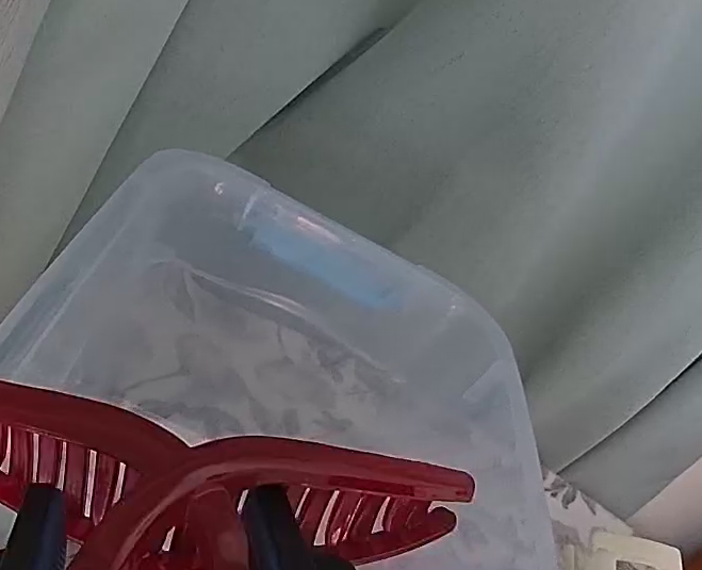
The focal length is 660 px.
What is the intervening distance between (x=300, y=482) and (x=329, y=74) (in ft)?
1.15

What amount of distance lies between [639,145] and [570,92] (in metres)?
0.07

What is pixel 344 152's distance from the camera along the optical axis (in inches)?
17.15

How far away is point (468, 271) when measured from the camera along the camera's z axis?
47.3 cm

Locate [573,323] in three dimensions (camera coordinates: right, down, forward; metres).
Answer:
(0.177, 0.026, 0.493)

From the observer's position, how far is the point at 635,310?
1.526ft

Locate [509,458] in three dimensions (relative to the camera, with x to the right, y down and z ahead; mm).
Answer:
(72, 72, 271)

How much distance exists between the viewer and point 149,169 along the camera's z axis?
284mm

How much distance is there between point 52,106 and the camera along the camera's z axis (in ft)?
0.94

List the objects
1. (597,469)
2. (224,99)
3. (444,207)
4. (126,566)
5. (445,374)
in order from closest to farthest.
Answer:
(126,566) → (445,374) → (224,99) → (444,207) → (597,469)

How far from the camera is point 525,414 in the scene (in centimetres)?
29.5

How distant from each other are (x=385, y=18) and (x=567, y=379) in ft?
0.99

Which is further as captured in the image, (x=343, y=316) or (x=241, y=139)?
(x=241, y=139)

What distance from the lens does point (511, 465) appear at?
0.27 m

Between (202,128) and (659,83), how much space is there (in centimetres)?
30.1

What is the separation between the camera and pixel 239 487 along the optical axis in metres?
0.10

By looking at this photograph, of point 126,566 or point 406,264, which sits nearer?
point 126,566
